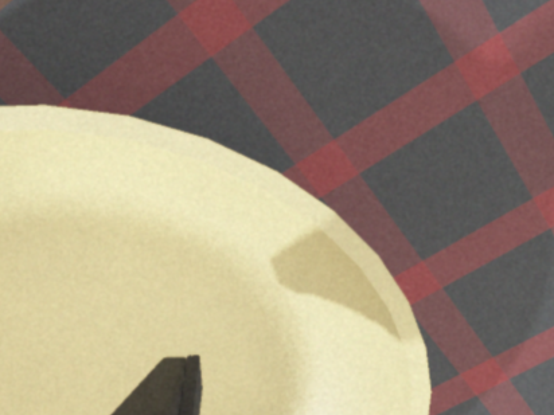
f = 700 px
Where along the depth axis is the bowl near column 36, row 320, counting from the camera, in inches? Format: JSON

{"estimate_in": 5}

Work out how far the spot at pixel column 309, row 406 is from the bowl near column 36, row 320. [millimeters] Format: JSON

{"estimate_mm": 51}

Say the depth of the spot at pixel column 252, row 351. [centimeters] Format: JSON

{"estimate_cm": 13}

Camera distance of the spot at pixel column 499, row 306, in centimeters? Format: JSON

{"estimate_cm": 13}

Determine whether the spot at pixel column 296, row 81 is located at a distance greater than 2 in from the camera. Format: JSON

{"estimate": true}

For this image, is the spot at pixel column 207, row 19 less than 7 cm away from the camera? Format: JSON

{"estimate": false}

